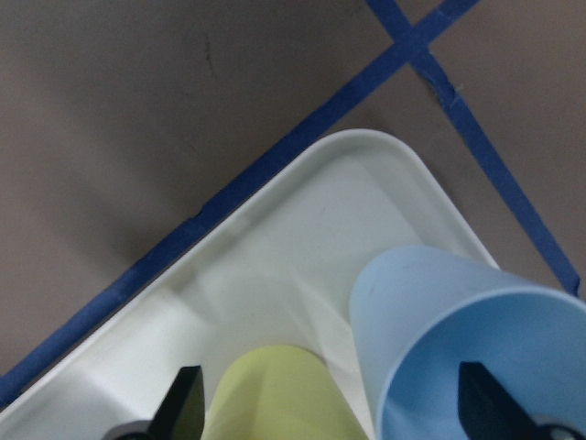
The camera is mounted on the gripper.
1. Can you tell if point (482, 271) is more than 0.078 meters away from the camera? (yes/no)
Yes
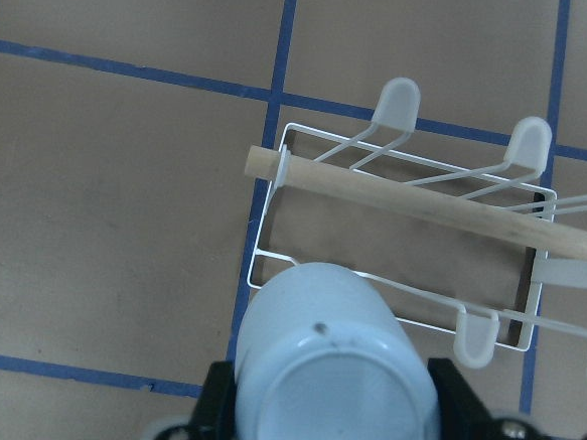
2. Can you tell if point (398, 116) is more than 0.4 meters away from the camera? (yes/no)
No
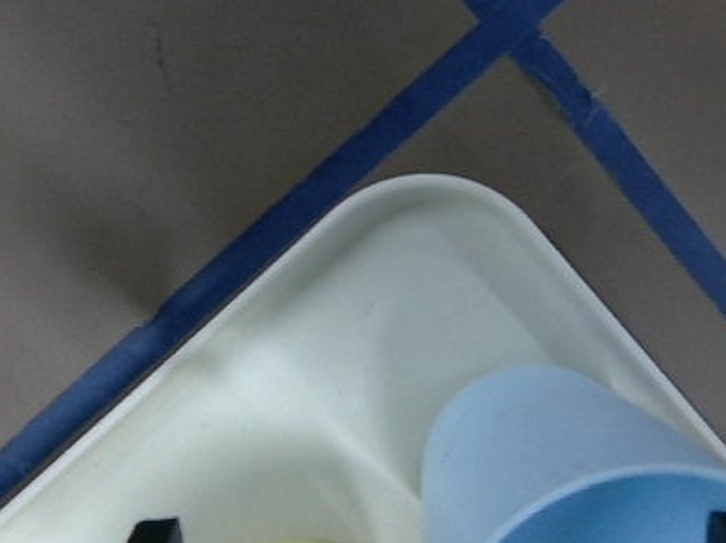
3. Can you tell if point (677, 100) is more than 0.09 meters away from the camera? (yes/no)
Yes
